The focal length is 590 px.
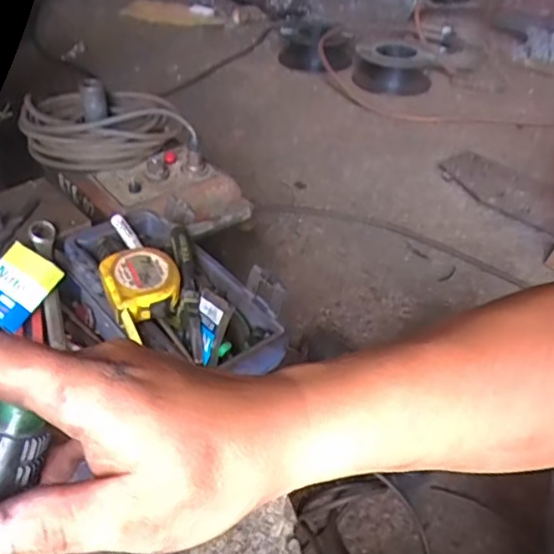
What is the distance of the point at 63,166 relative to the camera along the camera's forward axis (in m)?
0.874

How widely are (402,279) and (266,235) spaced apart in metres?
0.294

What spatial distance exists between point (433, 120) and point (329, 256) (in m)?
0.654

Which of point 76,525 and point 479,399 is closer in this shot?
point 76,525

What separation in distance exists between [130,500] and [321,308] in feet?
2.998

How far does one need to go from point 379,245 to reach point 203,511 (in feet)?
3.532

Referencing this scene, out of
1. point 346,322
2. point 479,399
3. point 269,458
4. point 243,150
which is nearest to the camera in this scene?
point 269,458

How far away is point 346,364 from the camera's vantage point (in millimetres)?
274

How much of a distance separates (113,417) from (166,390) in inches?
0.85

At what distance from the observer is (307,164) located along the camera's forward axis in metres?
1.476

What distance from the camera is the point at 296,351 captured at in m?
1.020

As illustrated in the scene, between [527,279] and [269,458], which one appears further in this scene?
[527,279]

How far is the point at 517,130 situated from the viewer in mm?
1617

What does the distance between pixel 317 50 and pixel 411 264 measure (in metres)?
0.895

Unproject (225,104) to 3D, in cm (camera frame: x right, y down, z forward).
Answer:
(-14.3, -48.0, 164.6)

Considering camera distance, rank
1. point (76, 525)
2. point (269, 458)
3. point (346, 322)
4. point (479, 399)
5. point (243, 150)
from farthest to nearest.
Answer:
1. point (243, 150)
2. point (346, 322)
3. point (479, 399)
4. point (269, 458)
5. point (76, 525)

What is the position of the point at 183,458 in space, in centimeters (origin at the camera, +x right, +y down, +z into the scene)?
(-3.4, 6.6, 21.6)

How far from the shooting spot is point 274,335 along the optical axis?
0.584 meters

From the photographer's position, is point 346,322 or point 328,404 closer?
point 328,404

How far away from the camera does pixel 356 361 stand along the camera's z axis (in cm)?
27.4

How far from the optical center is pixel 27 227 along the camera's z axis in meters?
0.660

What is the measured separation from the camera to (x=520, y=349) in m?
0.282

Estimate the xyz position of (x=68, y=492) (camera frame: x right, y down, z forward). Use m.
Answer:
(-0.076, 0.078, 0.215)
